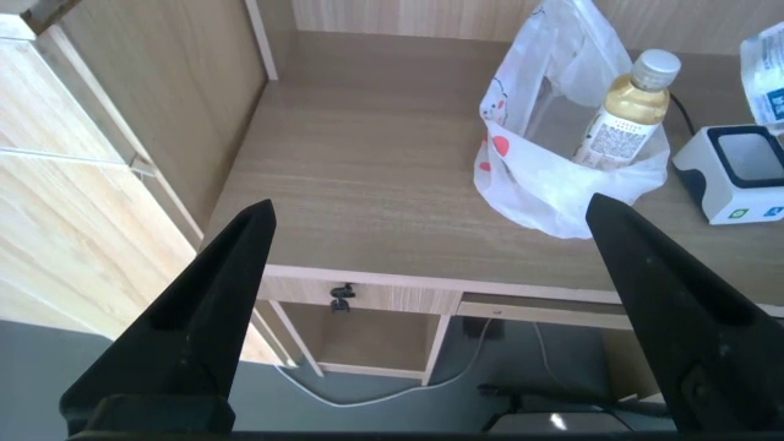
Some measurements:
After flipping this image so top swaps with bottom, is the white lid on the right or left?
right
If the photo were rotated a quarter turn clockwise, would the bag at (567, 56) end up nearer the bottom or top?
bottom
